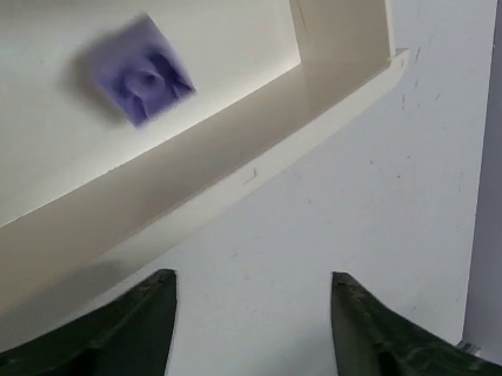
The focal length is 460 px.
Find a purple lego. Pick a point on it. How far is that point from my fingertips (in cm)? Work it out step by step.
Where the fingertips would meet: at (252, 282), depth ≈ 14.9 cm
Purple lego: at (138, 69), depth ≈ 20.8 cm
Ahead = object depth - fingertip depth = 20.8 - 14.9 = 5.9 cm
Right of the fingertips ≈ -5.4 cm
Down from the fingertips ≈ -8.9 cm
Distance = √(ahead² + right² + down²) = √(5.9² + (-5.4)² + (-8.9)²) = 12.0 cm
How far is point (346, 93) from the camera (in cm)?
23.9
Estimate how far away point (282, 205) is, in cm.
33.0
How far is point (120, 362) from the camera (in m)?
0.092
